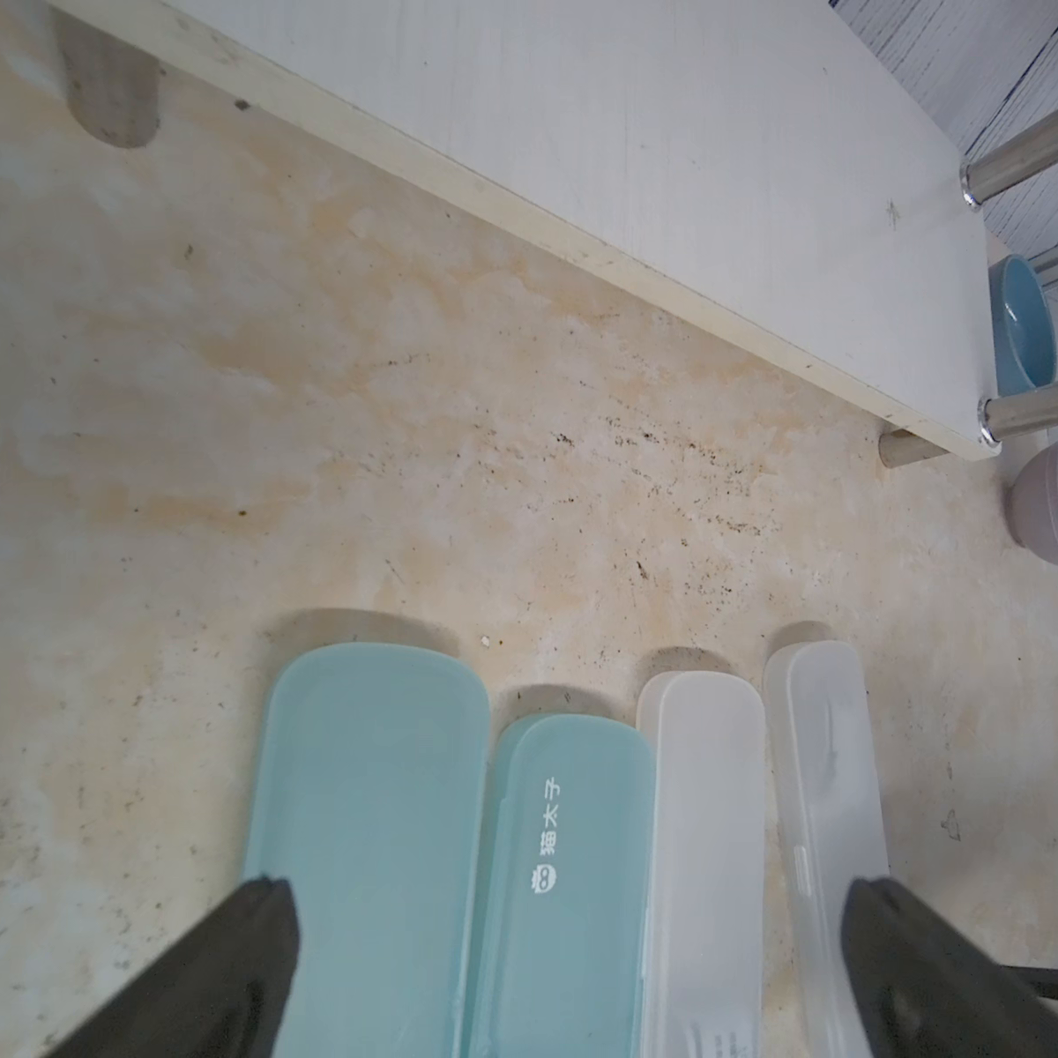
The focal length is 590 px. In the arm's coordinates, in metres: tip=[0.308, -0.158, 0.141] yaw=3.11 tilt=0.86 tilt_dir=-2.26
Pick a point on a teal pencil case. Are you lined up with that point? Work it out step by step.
Teal pencil case: pixel (569, 809)
Where the gripper would land if lowered vertically: (345, 788)
Gap right in the picture ≈ 0.083 m
Gap up in the picture ≈ -0.014 m
Picture right, in the arm's axes = (cos(yaw), sin(yaw)) = (cos(3.11), sin(3.11)) = (-1.000, 0.032)
Picture up, in the arm's axes = (-sin(yaw), cos(yaw)) = (-0.032, -1.000)
Move = gap right · picture right + gap up · picture up = 0.083 · (-1.000, 0.032) + (-0.014) · (-0.032, -1.000) = (-0.083, 0.017) m
New position = tip + move = (0.308, -0.158) + (-0.083, 0.017) = (0.225, -0.141) m
Distance to move = √((-0.083)² + 0.017²) = 0.085 m
Lined up (within 0.02 m)? 0.085 ≥ 0.02, so no
